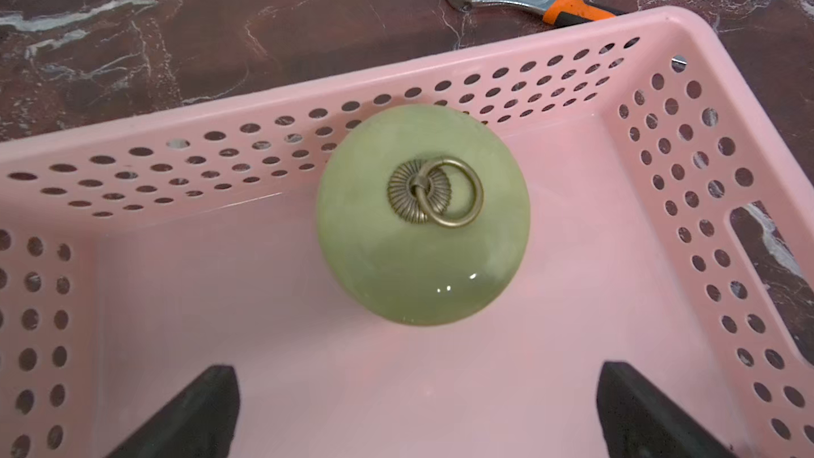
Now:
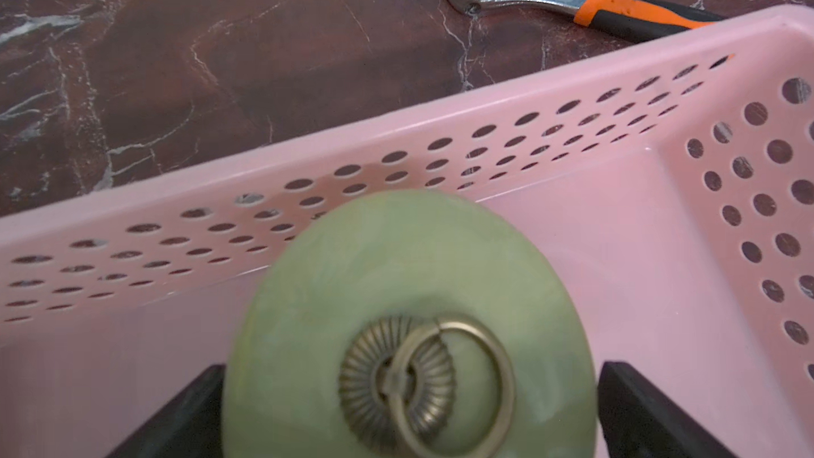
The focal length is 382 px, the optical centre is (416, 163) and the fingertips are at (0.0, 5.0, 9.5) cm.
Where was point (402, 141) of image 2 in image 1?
[417, 79]
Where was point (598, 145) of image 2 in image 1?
[555, 106]
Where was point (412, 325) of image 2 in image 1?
[426, 161]
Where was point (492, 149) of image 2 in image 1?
[477, 97]
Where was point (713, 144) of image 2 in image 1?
[634, 106]
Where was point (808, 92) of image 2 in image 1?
[684, 64]
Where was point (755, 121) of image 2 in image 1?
[658, 87]
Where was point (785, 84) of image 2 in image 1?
[672, 59]
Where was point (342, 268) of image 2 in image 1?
[386, 139]
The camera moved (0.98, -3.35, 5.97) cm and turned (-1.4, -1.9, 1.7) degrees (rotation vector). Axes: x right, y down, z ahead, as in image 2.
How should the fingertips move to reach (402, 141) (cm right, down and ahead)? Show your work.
Match in image 1: (417, 79)
Lens distortion: small, but non-square pixels can throw off triangulation
Depth by eye ≈ 10.9 cm
Right of the camera = (x − centre x) × depth ÷ focal length = (402 − 416) × 10.9 ÷ 382 = -0.4 cm
Down from the camera = (y − centre y) × depth ÷ focal length = (141 − 163) × 10.9 ÷ 382 = -0.6 cm
From the fingertips = (right, down, depth) − fingertips = (-0.4, -0.6, 10.9) − (0.0, 5.0, 9.5) = (-0.4, -5.6, 1.4) cm
Is that point where the fingertips would close? no
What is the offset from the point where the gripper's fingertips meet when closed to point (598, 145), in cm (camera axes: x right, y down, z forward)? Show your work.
Match in image 1: (555, 106)
Lens distortion: small, but non-square pixels can throw off triangulation
Depth by eye ≈ 17.1 cm
Right of the camera = (x − centre x) × depth ÷ focal length = (598 − 416) × 17.1 ÷ 382 = 8.1 cm
Down from the camera = (y − centre y) × depth ÷ focal length = (145 − 163) × 17.1 ÷ 382 = -0.8 cm
From the fingertips = (right, down, depth) − fingertips = (8.1, -0.8, 17.1) − (0.0, 5.0, 9.5) = (8.1, -5.8, 7.6) cm
Is that point where the fingertips would close? no
